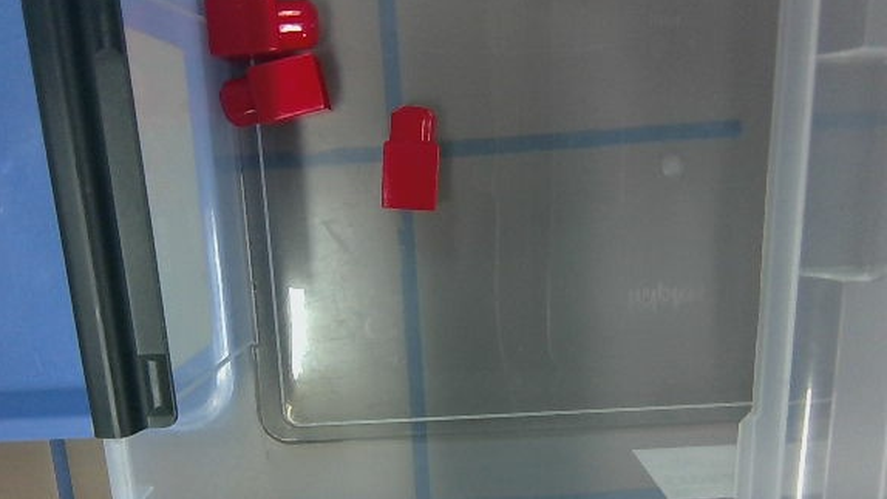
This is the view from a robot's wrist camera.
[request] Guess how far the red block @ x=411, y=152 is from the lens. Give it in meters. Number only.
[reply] 0.393
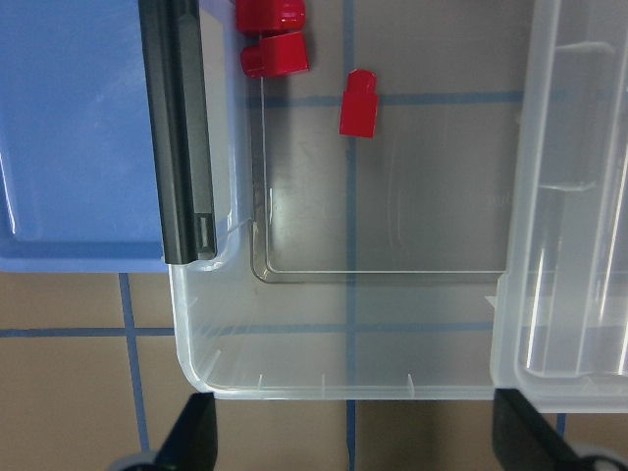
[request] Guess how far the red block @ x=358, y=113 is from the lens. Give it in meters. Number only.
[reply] 0.396
